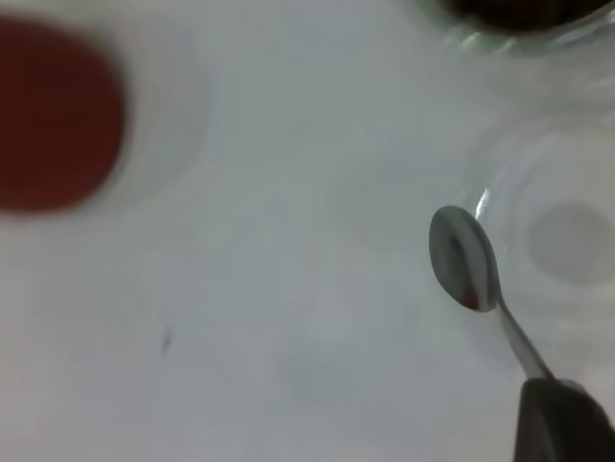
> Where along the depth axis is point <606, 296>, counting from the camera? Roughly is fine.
10 inches
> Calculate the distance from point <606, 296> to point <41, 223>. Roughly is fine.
11 inches
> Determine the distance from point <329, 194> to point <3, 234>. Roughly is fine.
8 inches
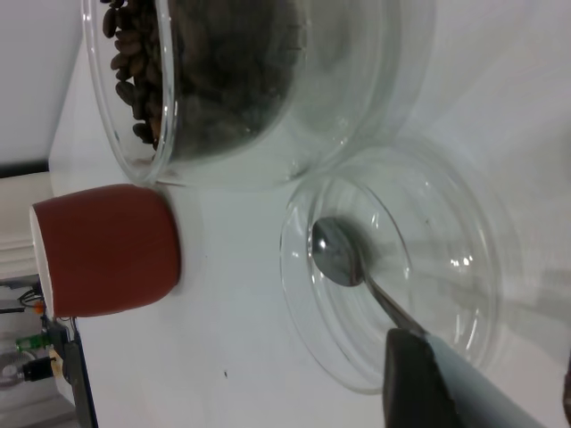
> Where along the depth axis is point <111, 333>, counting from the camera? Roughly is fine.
27 inches
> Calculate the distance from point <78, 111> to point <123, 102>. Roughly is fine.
20 inches
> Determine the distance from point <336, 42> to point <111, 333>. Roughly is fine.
23 inches
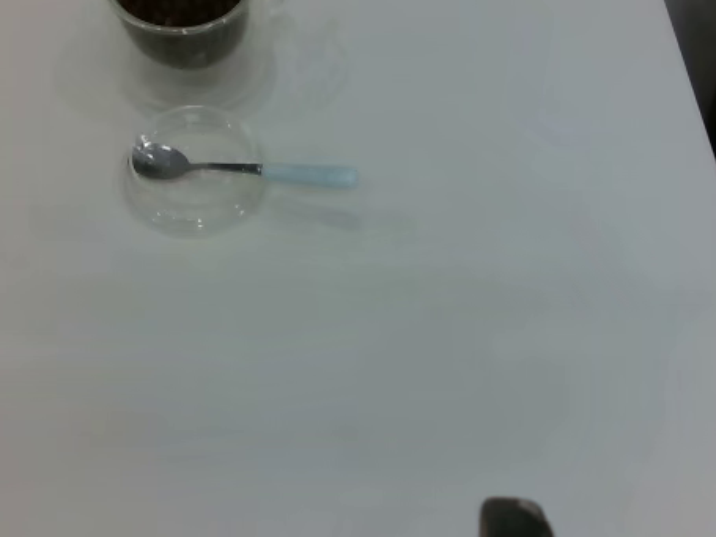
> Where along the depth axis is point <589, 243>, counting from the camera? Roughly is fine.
22 inches
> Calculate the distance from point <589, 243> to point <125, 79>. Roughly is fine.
12 inches
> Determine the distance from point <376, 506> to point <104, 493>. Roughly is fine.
5 inches
